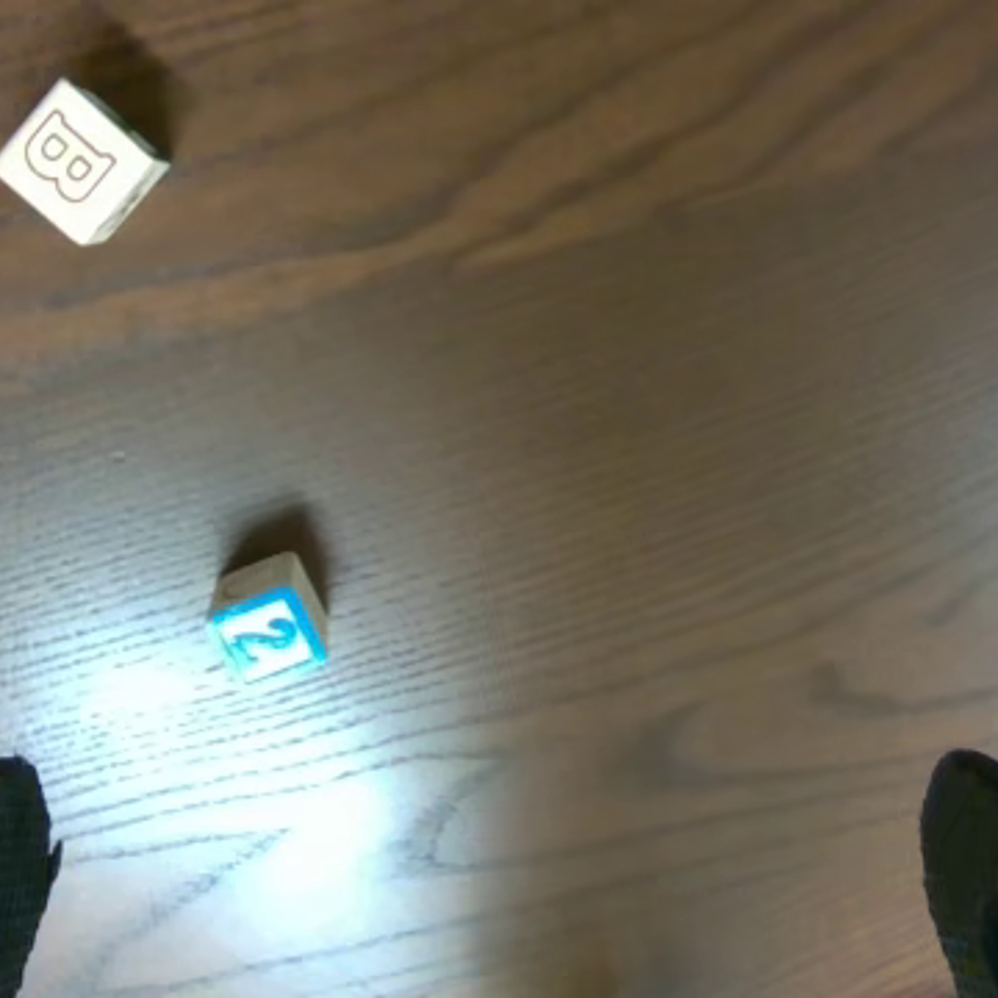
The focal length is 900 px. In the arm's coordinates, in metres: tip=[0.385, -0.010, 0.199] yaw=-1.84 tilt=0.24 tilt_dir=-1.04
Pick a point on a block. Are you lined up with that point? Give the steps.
Block: pixel (81, 167)
Going straight down, the gripper lands at: (369, 437)
Gap right in the picture: about -0.074 m
Gap up in the picture: about 0.080 m
Picture right, in the arm's axes = (cos(yaw), sin(yaw)) = (cos(-1.84), sin(-1.84)) = (-0.266, -0.964)
Picture up, in the arm's axes = (-sin(yaw), cos(yaw)) = (0.964, -0.266)
Move = gap right * picture right + gap up * picture up = -0.074 * (-0.266, -0.964) + 0.080 * (0.964, -0.266) = (0.097, 0.050) m
Target = tip + move = (0.385, -0.010) + (0.097, 0.050) = (0.482, 0.040) m
Distance to move = sqrt(0.097^2 + 0.050^2) = 0.109 m
Lined up (within 0.02 m)? 0.109 >= 0.02, so no
